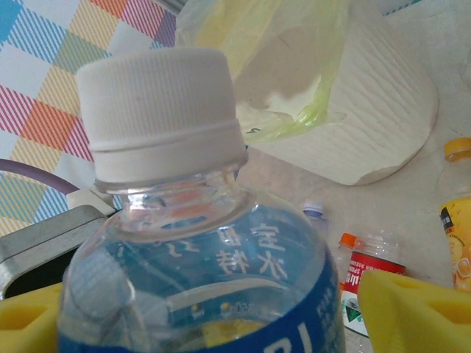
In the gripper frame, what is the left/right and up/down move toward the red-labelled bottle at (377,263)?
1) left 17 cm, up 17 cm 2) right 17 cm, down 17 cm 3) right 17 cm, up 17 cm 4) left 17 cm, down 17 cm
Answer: 2
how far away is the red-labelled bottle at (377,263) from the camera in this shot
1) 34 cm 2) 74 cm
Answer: 1
